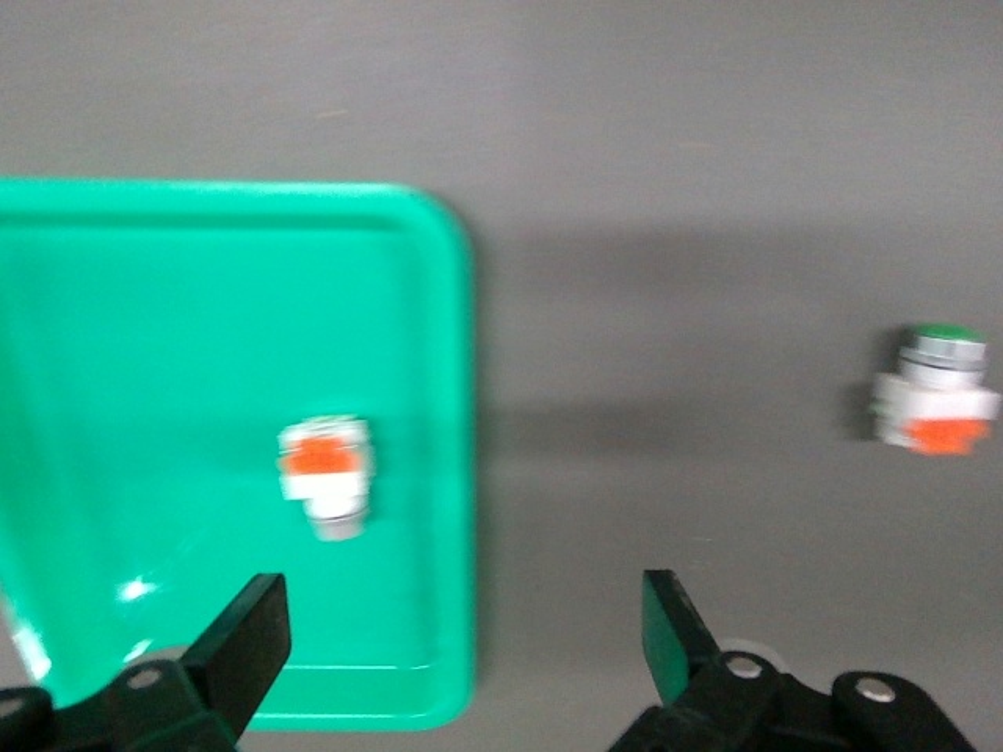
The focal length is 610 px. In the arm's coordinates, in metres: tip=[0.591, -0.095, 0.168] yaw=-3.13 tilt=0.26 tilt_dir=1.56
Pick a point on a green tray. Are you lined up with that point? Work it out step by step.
Green tray: pixel (182, 320)
Spot straight below the gripper: (488, 390)
Gap right in the image ≈ -0.157 m
Gap up in the image ≈ 0.043 m
Image right, in the arm's axes = (cos(yaw), sin(yaw)) = (cos(-3.13), sin(-3.13)) = (-1.000, -0.012)
Image up, in the arm's axes = (-sin(yaw), cos(yaw)) = (0.012, -1.000)
Move = gap right × image right + gap up × image up = -0.157 × (-1.000, -0.012) + 0.043 × (0.012, -1.000) = (0.158, -0.041) m
Goal = tip + move = (0.591, -0.095) + (0.158, -0.041) = (0.749, -0.136) m
Length of the move = √(0.158² + (-0.041)²) = 0.163 m
Lined up (within 0.02 m)? 0.163 ≥ 0.02, so no
